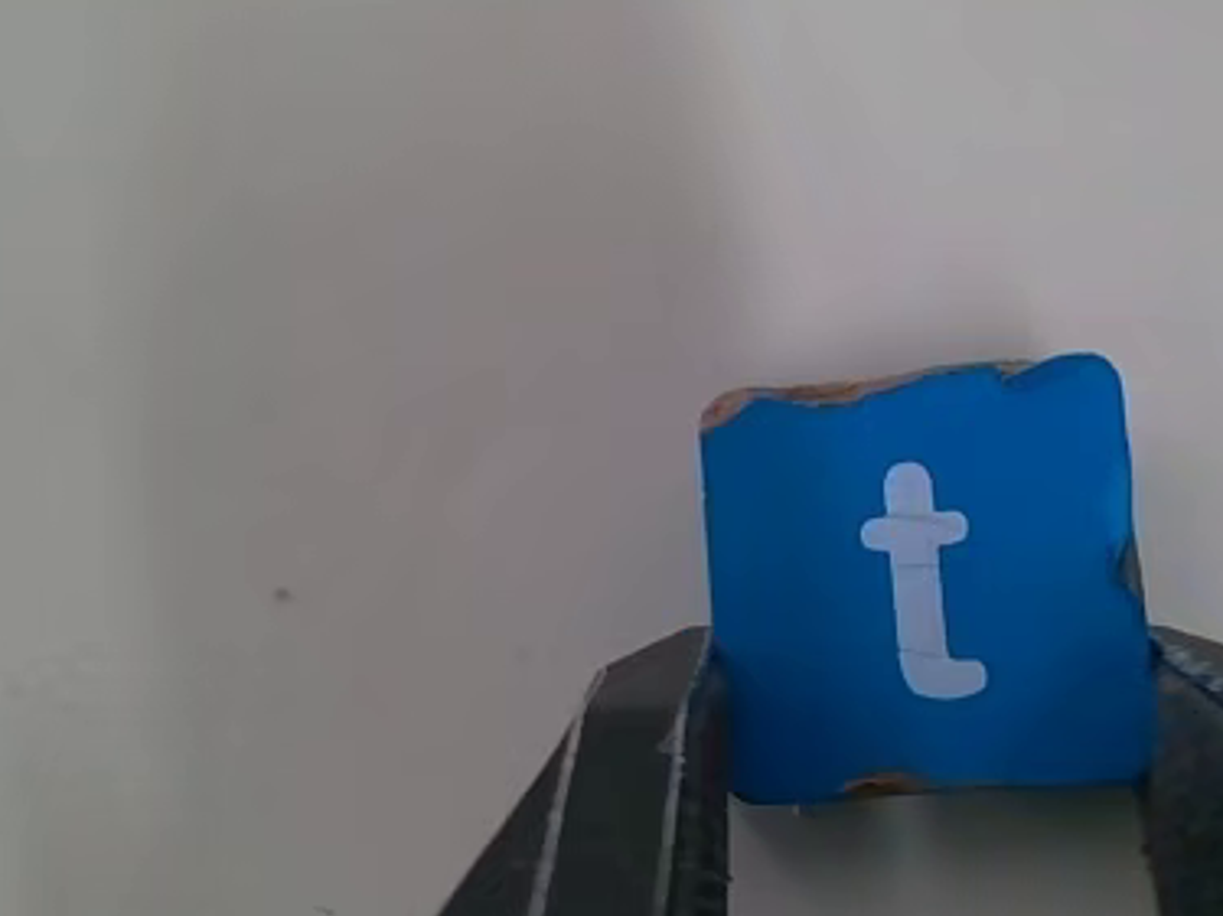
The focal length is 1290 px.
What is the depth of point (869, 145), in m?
0.104
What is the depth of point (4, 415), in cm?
10.4
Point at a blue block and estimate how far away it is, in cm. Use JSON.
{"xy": [921, 536], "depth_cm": 9.8}
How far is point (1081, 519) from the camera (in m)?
0.095
